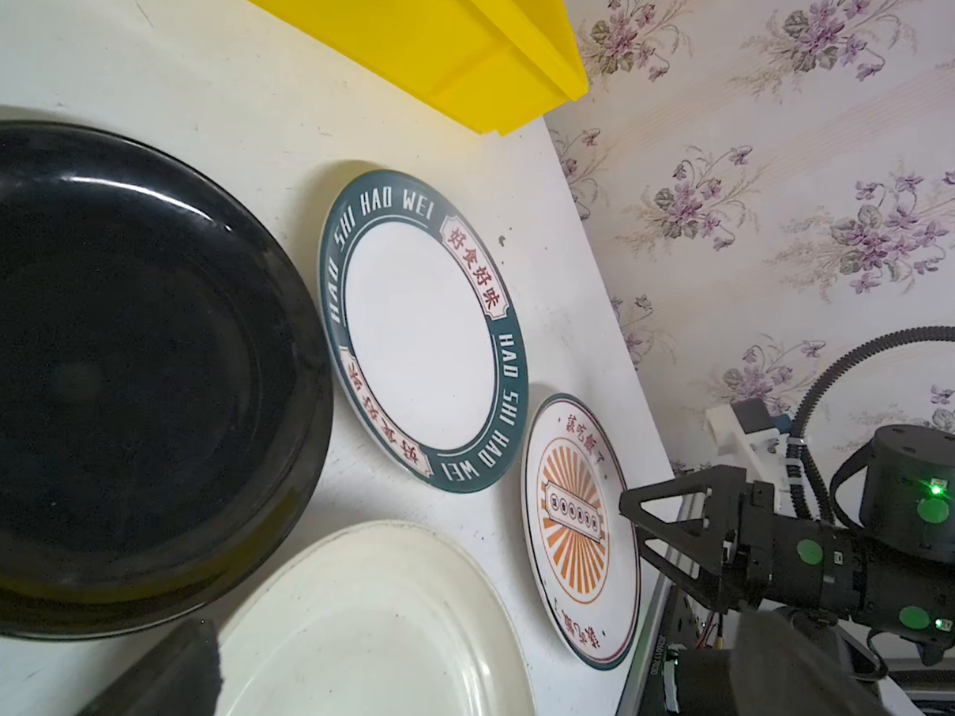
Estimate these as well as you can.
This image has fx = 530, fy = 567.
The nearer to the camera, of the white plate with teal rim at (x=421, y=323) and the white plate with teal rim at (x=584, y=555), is the white plate with teal rim at (x=421, y=323).
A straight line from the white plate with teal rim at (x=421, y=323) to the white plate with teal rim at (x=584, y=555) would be 21.7cm long.
